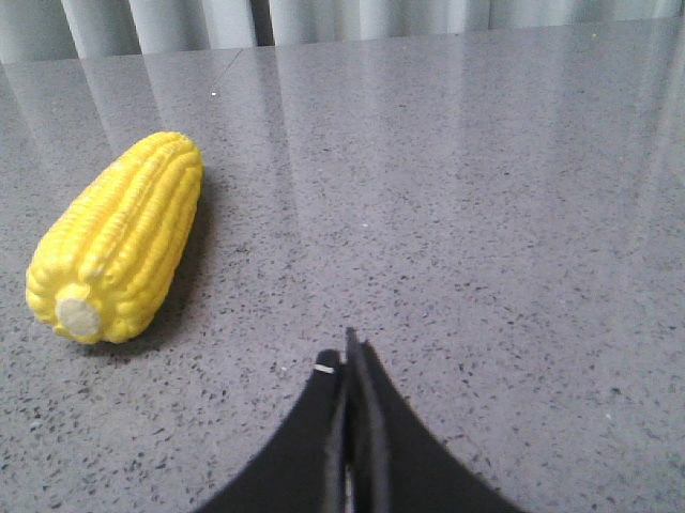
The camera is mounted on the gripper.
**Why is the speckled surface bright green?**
It isn't green; the speckled surface is grey.

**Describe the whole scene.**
A yellow ear of corn lies on the left side of a speckled grey surface. The dark tips of a gripper reach in from the bottom edge. A pale, ridged surface runs along the top behind the counter.

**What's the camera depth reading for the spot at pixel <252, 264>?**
26 centimetres.

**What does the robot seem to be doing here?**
Probably reaching for an item to pick up

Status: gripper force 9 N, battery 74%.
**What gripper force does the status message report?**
9 N

